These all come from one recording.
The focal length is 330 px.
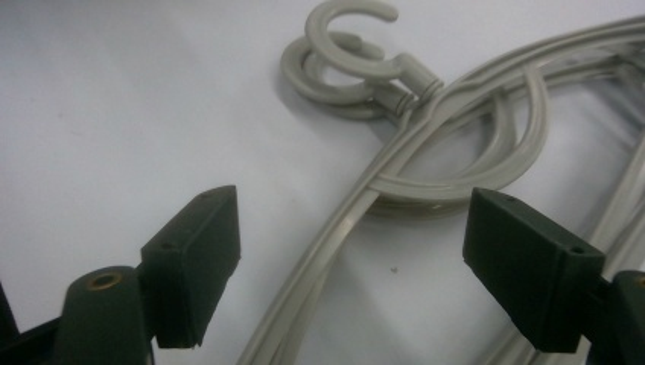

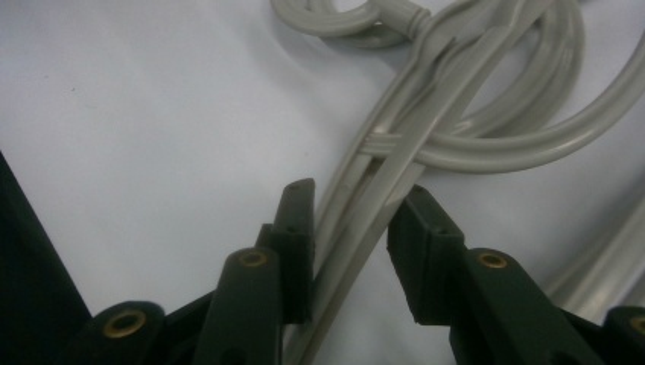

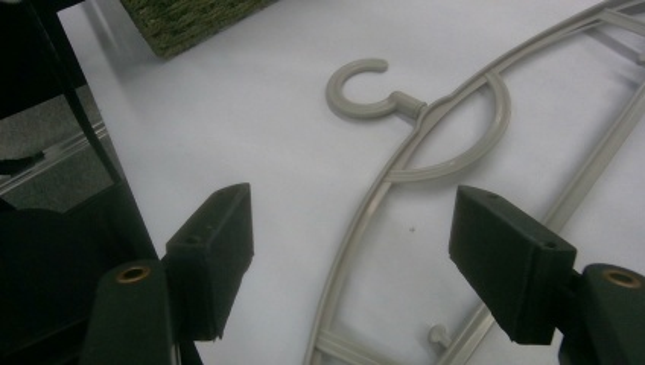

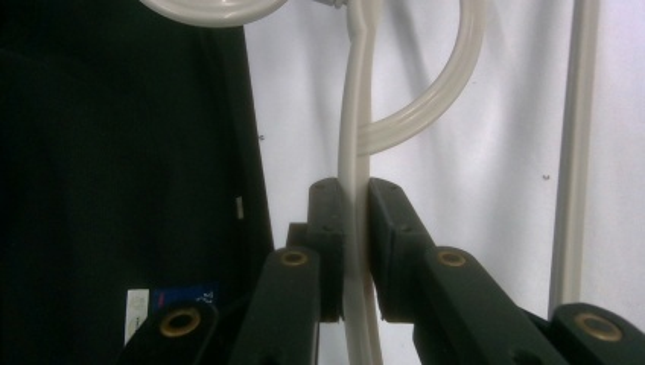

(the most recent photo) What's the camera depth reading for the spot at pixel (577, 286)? 14.7cm from the camera.
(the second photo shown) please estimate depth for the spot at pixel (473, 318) It's roughly 6.3cm from the lens.
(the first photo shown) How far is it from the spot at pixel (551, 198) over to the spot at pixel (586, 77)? Roughly 11.5cm.
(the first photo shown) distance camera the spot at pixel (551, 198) The camera is 18.6cm from the spot at pixel (551, 198).
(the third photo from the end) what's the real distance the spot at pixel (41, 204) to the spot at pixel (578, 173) The distance is about 25.1cm.
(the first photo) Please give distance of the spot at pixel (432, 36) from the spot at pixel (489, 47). ~4.2cm
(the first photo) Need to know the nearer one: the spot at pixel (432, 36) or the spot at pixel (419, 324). The spot at pixel (419, 324) is closer to the camera.
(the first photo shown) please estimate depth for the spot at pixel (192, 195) It's 16.3cm away.
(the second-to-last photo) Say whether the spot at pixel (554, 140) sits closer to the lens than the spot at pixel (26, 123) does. yes
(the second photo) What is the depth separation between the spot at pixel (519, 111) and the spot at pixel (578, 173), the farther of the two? It's 2.6cm deeper.
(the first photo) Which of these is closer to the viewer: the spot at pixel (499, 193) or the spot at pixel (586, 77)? Closer: the spot at pixel (499, 193)
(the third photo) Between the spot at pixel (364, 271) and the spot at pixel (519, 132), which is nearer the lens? It looks like the spot at pixel (364, 271) is nearer.
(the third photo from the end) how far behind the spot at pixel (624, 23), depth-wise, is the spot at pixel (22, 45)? By about 2.5cm.
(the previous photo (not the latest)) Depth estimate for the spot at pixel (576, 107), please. Roughly 22.5cm from the viewpoint.
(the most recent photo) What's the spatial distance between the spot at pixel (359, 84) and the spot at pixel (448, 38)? I get 11.6cm.
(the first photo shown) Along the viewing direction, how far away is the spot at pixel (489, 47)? Roughly 23.7cm from the viewpoint.
